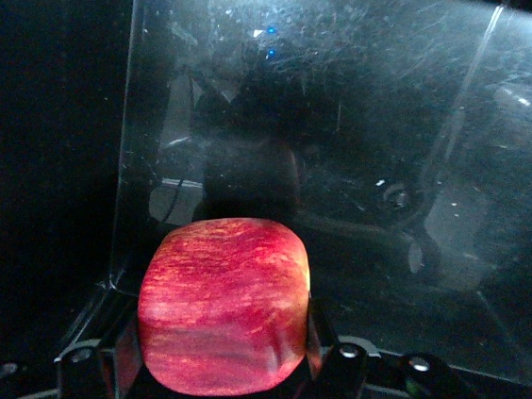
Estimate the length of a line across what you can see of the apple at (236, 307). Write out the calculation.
True span ≈ 6.2 cm
Endpoints: (138, 307), (307, 307)
Apparent span = 307 − 138 = 169 px
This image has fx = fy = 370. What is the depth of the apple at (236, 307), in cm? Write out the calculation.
Depth = focal length × true span / apparent span = 370 × 6.2 / 169 = 13.6 cm
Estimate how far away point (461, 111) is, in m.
0.17
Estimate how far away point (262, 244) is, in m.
0.14
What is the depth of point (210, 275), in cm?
13.1
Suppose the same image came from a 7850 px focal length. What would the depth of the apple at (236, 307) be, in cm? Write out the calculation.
Depth = focal length × true span / apparent span = 7850 × 6.2 / 169 = 288.0 cm
